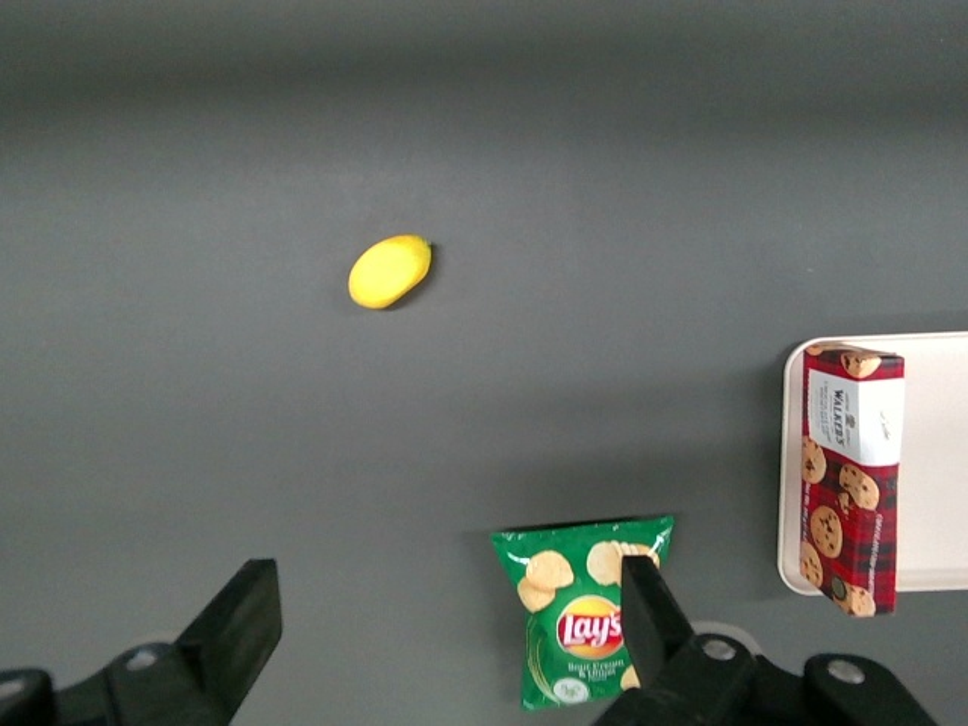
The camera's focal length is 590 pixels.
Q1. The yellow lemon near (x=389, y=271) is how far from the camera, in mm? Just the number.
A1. 517

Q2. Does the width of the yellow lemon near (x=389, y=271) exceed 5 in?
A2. no

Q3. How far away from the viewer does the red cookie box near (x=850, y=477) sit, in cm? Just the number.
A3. 49.7

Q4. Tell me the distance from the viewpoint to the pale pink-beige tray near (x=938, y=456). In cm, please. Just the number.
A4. 57.6

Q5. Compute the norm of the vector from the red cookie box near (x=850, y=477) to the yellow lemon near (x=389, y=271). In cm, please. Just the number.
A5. 43.5

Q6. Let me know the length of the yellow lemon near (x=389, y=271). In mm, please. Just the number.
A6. 86

